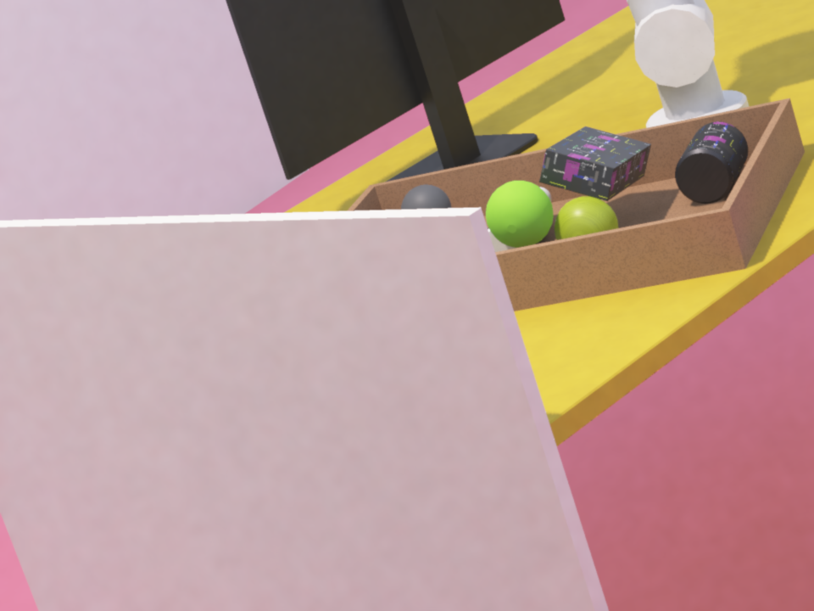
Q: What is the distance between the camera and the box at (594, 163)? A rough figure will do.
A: 3.4 meters.
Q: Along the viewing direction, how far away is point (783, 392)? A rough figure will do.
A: 4.6 meters.
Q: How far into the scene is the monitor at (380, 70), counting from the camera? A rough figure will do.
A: 3.9 meters.
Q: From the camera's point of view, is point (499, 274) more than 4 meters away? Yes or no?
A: No.
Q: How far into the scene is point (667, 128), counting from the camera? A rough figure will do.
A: 3.6 meters.
